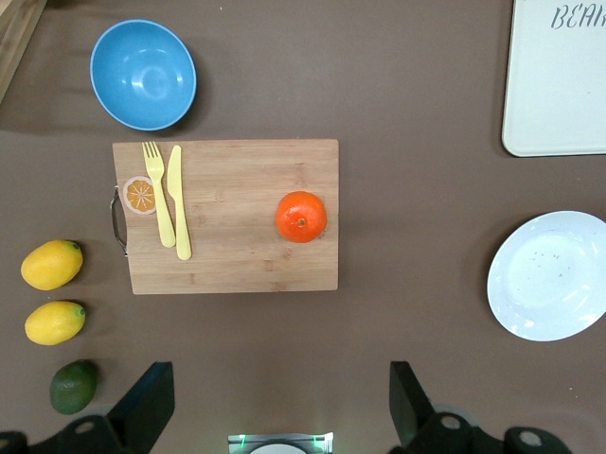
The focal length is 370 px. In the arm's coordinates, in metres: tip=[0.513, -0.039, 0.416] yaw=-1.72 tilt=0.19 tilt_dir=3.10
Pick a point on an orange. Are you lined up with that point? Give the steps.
Orange: at (301, 212)
Going straight down, the gripper lands at: (293, 207)
Gap right in the picture ≈ 0.011 m
Gap up in the picture ≈ -0.006 m
Picture right, in the arm's axes = (cos(yaw), sin(yaw)) = (cos(-1.72), sin(-1.72)) = (-0.149, -0.989)
Picture up, in the arm's axes = (-sin(yaw), cos(yaw)) = (0.989, -0.149)
Move = gap right × picture right + gap up × picture up = 0.011 × (-0.149, -0.989) + (-0.006) × (0.989, -0.149) = (-0.008, -0.010) m
New position = tip + move = (0.513, -0.039) + (-0.008, -0.010) = (0.505, -0.049) m
Distance to move = √((-0.008)² + (-0.010)²) = 0.013 m
Lined up (within 0.02 m)? 0.013 < 0.02, so yes
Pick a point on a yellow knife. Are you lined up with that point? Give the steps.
Yellow knife: at (173, 177)
Going straight down, the gripper lands at: (293, 207)
Gap right in the picture ≈ -0.175 m
Gap up in the picture ≈ 0.038 m
Picture right, in the arm's axes = (cos(yaw), sin(yaw)) = (cos(-1.72), sin(-1.72)) = (-0.149, -0.989)
Picture up, in the arm's axes = (-sin(yaw), cos(yaw)) = (0.989, -0.149)
Move = gap right × picture right + gap up × picture up = -0.175 × (-0.149, -0.989) + 0.038 × (0.989, -0.149) = (0.064, 0.167) m
New position = tip + move = (0.513, -0.039) + (0.064, 0.167) = (0.577, 0.128) m
Distance to move = √(0.064² + 0.167²) = 0.179 m
Lined up (within 0.02 m)? 0.179 ≥ 0.02, so no
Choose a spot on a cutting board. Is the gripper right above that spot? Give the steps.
Cutting board: at (237, 180)
Going straight down, the gripper lands at: (293, 207)
Gap right in the picture ≈ -0.083 m
Gap up in the picture ≈ 0.031 m
Picture right, in the arm's axes = (cos(yaw), sin(yaw)) = (cos(-1.72), sin(-1.72)) = (-0.149, -0.989)
Picture up, in the arm's axes = (-sin(yaw), cos(yaw)) = (0.989, -0.149)
Move = gap right × picture right + gap up × picture up = -0.083 × (-0.149, -0.989) + 0.031 × (0.989, -0.149) = (0.043, 0.077) m
New position = tip + move = (0.513, -0.039) + (0.043, 0.077) = (0.556, 0.038) m
Distance to move = √(0.043² + 0.077²) = 0.088 m
Lined up (within 0.02 m)? 0.088 ≥ 0.02, so no
